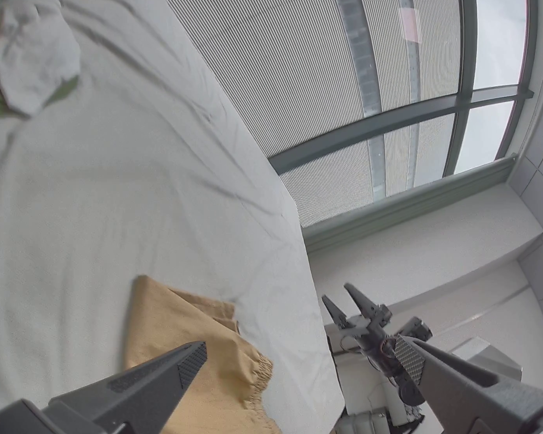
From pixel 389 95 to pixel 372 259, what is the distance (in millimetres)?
1457

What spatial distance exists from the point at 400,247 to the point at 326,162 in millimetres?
1165

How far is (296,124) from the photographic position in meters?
1.280

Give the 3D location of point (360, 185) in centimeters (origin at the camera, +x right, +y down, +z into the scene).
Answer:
(75.3, -28.2, 162.2)

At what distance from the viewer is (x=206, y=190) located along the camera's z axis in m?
0.471

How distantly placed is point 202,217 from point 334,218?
1.574m

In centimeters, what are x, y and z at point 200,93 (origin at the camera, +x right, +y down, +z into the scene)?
(-25.0, -42.5, 63.3)

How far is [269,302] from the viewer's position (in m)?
0.539

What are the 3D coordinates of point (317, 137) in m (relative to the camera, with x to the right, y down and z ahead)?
(0.312, -0.565, 1.367)

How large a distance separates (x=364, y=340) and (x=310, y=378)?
0.386 meters

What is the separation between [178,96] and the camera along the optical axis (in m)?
0.487

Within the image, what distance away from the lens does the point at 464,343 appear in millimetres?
1299

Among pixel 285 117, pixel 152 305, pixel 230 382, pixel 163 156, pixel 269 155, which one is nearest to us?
pixel 152 305

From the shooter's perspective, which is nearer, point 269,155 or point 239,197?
point 239,197

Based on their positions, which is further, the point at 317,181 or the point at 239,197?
the point at 317,181

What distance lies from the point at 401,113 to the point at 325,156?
0.634m

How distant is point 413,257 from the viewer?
65.01 inches

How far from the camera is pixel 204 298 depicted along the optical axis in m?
0.319

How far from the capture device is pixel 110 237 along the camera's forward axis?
0.223 metres

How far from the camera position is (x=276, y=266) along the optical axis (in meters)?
0.705

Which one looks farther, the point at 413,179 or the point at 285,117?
the point at 413,179

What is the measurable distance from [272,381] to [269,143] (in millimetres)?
1321

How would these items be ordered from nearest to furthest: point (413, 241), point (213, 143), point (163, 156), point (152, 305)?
1. point (152, 305)
2. point (163, 156)
3. point (213, 143)
4. point (413, 241)
